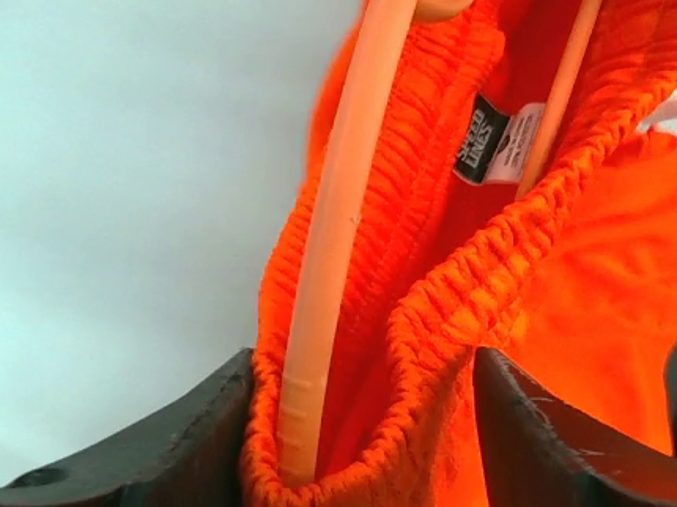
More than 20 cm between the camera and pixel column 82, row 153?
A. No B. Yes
B
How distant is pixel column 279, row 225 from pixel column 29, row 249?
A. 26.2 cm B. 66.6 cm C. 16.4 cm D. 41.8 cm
C
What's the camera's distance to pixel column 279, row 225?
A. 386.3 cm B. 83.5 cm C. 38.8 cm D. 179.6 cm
C
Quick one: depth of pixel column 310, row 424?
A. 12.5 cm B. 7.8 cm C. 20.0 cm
A
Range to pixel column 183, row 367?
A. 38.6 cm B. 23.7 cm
A
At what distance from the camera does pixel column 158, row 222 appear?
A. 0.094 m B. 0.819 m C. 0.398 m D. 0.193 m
C
